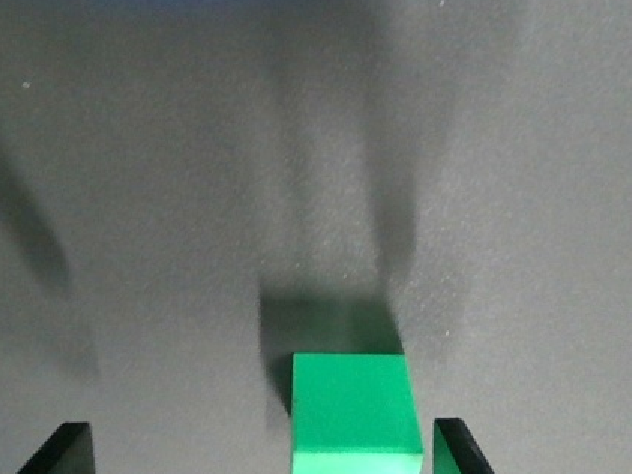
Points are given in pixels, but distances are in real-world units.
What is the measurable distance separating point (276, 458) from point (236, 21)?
0.150 m

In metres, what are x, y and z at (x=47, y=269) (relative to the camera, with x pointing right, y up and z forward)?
(-0.072, -0.009, 0.154)

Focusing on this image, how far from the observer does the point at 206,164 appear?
0.137 metres

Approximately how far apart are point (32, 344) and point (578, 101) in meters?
0.161

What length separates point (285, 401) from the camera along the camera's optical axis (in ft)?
0.617

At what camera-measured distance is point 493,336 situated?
0.174m

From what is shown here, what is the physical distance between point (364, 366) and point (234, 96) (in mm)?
87

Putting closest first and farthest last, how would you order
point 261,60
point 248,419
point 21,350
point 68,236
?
point 261,60 < point 68,236 < point 21,350 < point 248,419

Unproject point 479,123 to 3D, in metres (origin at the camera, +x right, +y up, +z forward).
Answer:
(0.037, 0.026, 0.134)

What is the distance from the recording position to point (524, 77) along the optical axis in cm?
12.8

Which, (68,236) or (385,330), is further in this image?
(385,330)

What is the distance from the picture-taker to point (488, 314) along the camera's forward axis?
168mm

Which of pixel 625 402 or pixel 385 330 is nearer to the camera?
pixel 385 330

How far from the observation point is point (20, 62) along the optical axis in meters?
0.121

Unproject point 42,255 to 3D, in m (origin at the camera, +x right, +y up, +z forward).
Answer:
(-0.072, -0.005, 0.151)

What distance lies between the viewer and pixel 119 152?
0.134 meters

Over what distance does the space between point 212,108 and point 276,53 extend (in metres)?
0.019

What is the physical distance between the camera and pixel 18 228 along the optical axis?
0.146 metres

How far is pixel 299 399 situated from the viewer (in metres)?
0.161

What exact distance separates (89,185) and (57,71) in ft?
0.093

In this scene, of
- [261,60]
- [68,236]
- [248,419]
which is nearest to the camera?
[261,60]

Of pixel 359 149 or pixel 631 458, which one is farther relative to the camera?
pixel 631 458
